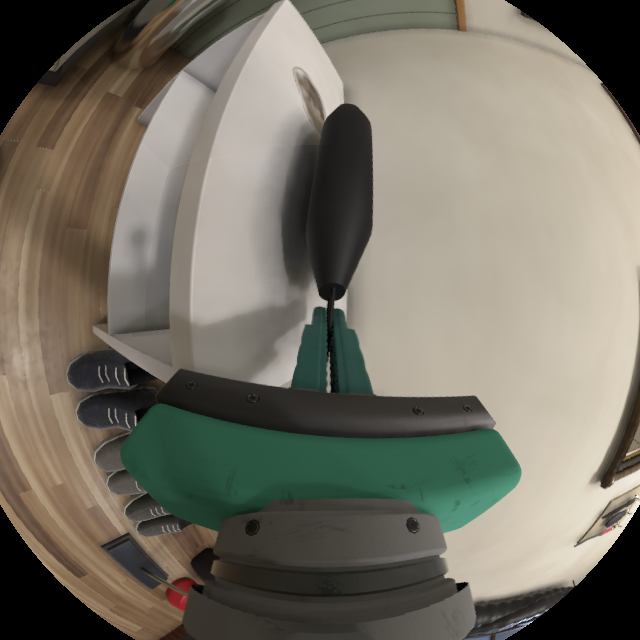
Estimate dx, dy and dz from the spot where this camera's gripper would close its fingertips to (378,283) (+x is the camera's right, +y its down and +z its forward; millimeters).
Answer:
(95, -63, 168)

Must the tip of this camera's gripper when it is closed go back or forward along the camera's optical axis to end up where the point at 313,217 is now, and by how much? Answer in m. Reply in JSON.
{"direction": "back", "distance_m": 0.055}

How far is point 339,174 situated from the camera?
0.476 ft

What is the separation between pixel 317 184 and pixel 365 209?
0.148 ft

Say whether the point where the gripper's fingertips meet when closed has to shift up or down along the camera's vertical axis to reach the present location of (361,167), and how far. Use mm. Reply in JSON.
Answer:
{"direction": "up", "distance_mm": 122}

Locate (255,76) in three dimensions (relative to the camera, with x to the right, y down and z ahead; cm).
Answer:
(-6.3, -23.7, 11.5)

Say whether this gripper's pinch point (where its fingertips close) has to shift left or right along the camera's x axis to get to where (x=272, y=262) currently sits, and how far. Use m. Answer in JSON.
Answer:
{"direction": "left", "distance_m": 0.048}

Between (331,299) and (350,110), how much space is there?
0.20 meters

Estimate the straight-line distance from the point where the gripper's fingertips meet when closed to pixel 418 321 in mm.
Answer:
214

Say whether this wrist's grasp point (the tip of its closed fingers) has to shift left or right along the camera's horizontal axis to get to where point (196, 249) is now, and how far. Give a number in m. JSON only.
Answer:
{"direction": "left", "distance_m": 0.081}

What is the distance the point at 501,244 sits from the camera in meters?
0.28

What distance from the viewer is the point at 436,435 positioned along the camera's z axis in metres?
0.06

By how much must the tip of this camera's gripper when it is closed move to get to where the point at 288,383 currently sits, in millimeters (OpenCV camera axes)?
(-75, 138, 256)

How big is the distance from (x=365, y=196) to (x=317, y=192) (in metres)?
0.04

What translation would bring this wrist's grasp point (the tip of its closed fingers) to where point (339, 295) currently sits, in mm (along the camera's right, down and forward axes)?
(10, -21, -16)

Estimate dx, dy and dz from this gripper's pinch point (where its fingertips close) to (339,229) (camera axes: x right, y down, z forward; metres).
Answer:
(0.007, -0.063, -0.061)

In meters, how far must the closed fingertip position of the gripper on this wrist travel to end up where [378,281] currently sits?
0.20

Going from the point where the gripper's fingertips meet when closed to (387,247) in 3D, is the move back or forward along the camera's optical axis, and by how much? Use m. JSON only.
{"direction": "forward", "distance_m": 0.157}

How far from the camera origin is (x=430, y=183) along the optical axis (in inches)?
12.59

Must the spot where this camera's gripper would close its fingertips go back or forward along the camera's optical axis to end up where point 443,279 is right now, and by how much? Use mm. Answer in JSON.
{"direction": "forward", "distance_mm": 121}
